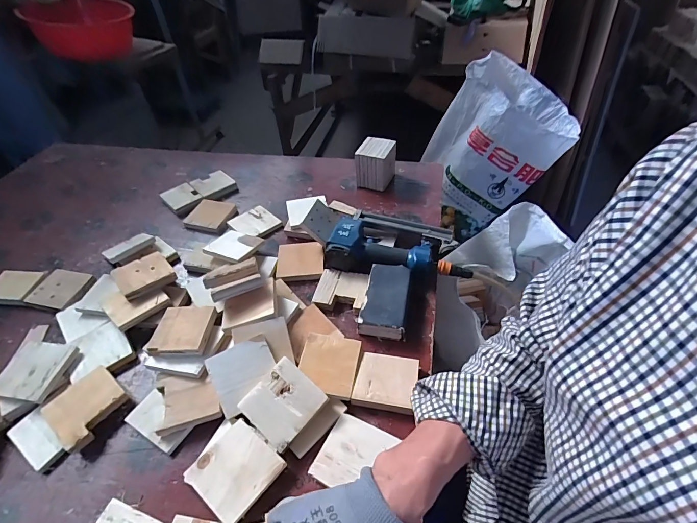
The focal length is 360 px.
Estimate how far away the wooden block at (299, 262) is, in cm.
72.2
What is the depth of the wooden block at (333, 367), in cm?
54.7
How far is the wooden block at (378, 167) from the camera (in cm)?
89.8
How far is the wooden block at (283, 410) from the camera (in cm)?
49.7
